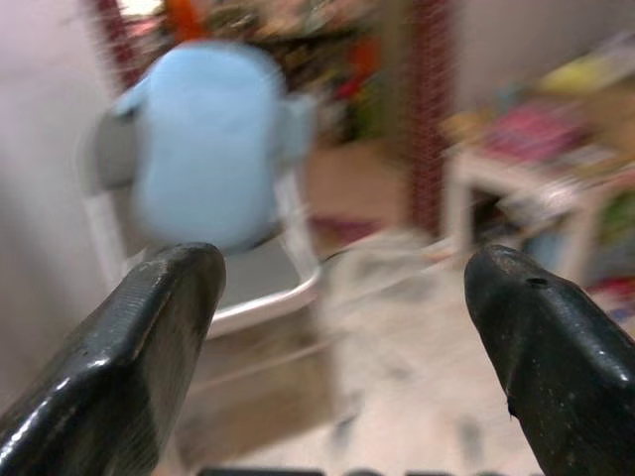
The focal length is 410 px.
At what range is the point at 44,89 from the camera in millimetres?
819

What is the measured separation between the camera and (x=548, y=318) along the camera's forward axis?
6.8 cm

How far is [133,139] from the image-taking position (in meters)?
0.825

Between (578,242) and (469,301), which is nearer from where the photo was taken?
(469,301)

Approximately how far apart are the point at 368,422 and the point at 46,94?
3.227 ft

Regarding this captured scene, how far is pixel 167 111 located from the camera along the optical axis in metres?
0.811

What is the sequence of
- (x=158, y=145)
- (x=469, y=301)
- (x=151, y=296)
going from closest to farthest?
1. (x=151, y=296)
2. (x=469, y=301)
3. (x=158, y=145)

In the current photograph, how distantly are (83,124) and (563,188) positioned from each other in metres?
1.139

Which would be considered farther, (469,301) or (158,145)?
(158,145)

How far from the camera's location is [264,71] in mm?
849

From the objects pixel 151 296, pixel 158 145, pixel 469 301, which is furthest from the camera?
pixel 158 145

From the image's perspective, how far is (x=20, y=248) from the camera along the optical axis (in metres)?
0.881

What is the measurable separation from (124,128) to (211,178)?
0.206 m

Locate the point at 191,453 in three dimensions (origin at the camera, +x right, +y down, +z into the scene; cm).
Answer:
(-28.2, 47.8, 88.6)

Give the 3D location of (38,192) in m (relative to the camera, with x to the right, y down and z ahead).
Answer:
(-0.610, -0.093, 0.873)

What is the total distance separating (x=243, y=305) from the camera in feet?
2.375

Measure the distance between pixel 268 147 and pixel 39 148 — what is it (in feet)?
1.569

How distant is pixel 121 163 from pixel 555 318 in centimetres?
89.7

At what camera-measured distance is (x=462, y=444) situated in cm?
86.6

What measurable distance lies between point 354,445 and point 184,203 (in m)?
0.632

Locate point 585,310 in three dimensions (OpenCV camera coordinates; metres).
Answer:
(0.043, 0.012, 0.066)

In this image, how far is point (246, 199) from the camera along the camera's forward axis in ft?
2.802

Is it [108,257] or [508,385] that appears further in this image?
[108,257]
